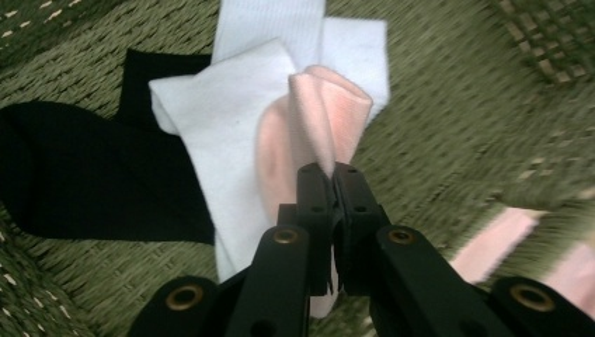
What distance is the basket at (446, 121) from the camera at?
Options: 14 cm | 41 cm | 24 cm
24 cm
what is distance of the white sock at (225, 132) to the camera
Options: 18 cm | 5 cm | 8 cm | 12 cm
18 cm
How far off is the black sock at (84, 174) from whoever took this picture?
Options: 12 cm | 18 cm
18 cm
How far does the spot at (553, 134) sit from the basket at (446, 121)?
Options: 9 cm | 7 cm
7 cm
